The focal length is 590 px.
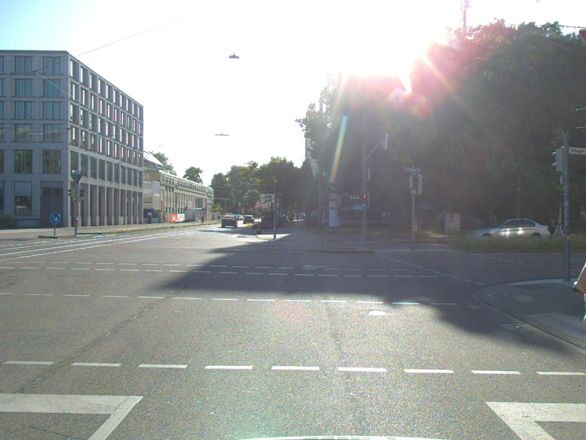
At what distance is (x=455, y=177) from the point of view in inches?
1796

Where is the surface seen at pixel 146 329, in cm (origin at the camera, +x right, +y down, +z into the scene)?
(-201, 144, 823)

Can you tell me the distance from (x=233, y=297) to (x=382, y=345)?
4.80 metres

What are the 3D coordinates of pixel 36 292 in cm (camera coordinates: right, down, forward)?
(-508, 136, 1195)

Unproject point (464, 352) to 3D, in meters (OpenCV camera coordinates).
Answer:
(2.11, 1.55, 7.20)

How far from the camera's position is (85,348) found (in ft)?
23.2

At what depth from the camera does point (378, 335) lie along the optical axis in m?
8.11

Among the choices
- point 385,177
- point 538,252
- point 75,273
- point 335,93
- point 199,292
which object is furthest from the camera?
point 335,93

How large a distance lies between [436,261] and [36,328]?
14795 mm

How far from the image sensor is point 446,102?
44.4 m

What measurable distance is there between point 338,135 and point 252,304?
39.6 meters

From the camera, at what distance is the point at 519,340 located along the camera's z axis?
7810mm

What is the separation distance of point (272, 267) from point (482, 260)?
7767 millimetres

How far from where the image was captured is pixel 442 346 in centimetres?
738

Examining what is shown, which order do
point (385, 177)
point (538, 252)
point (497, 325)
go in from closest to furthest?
1. point (497, 325)
2. point (538, 252)
3. point (385, 177)

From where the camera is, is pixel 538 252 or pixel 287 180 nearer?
pixel 538 252

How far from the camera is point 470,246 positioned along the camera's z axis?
24.4 m

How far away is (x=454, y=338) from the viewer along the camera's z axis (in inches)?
314

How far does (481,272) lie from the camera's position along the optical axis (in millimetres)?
17095

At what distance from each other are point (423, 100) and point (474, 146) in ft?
15.8

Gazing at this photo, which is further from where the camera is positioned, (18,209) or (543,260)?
(18,209)

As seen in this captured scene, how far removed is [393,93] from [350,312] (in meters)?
36.0
